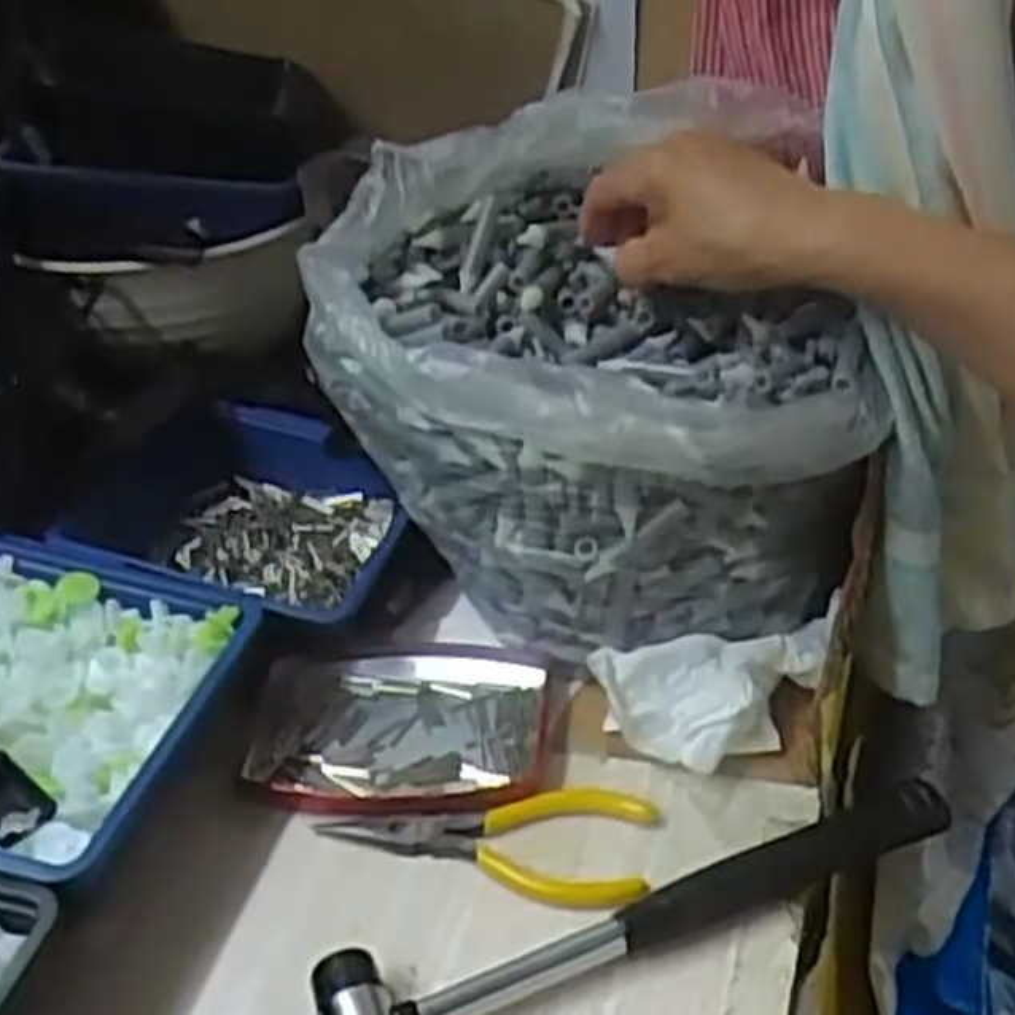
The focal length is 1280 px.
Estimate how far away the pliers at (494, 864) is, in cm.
48.2
